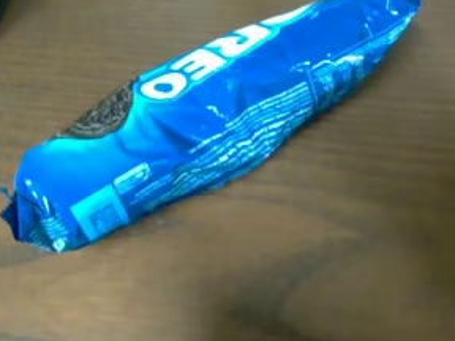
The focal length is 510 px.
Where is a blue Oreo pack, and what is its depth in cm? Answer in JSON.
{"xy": [188, 127], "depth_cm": 19.3}
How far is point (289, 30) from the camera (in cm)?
20.1
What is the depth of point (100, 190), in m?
0.183
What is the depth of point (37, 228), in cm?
17.7
